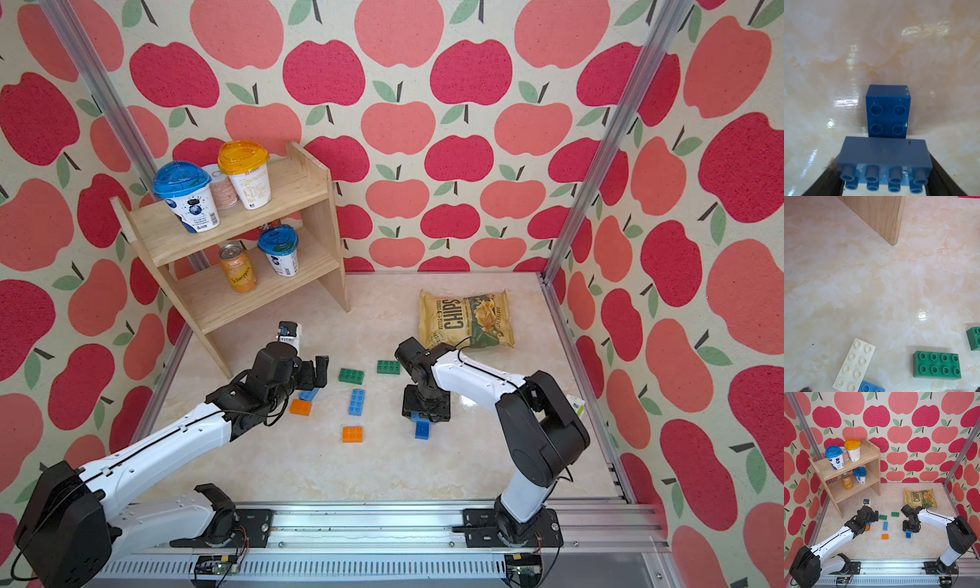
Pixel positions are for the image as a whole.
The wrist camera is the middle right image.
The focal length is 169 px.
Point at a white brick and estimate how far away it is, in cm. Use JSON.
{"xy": [855, 367], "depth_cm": 22.1}
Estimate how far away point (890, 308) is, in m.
0.290
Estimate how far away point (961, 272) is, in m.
0.349
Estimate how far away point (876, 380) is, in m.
0.235
